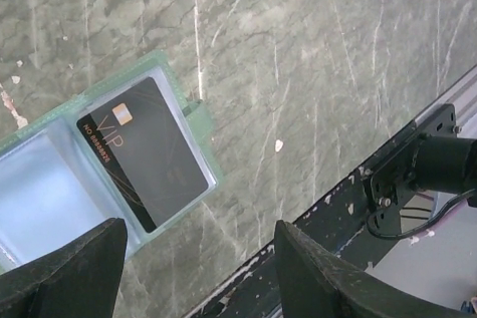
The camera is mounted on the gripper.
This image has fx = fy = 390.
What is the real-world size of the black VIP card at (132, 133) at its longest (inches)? around 3.3 in
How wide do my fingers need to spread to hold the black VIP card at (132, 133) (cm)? around 5.4 cm
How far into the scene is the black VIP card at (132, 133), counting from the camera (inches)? around 9.3 in
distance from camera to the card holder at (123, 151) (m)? around 0.236 m
